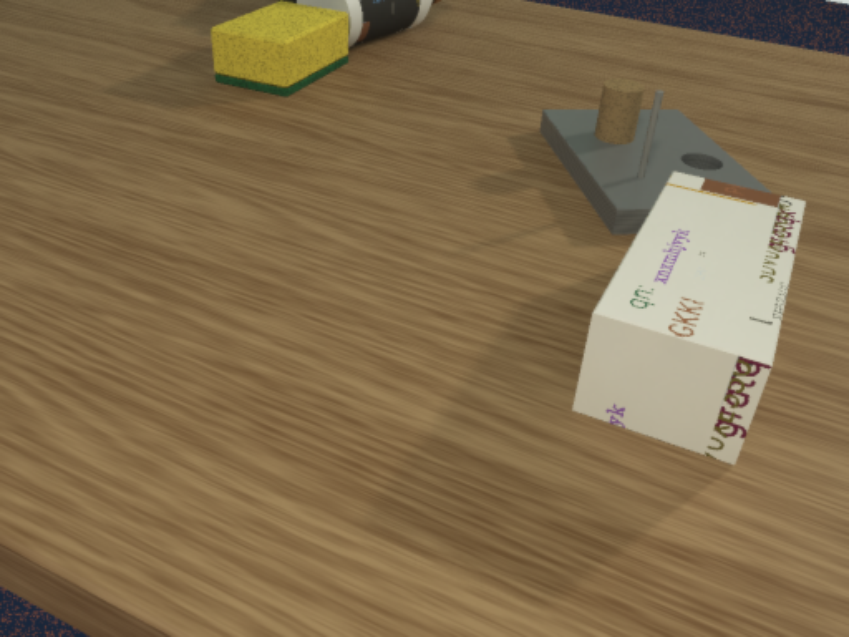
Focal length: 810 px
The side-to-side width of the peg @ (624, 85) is 0.025 m.
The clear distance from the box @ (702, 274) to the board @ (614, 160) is 0.022 m.
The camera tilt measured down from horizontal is 35 degrees.
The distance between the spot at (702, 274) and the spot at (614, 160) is 0.184 m.
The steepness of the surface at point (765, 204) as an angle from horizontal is 0 degrees.
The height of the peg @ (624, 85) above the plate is 0.033 m.
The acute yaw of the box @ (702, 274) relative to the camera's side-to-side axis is 64 degrees.
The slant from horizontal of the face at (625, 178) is 0 degrees.
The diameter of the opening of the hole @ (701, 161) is 0.025 m.
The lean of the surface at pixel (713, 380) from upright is 0 degrees.
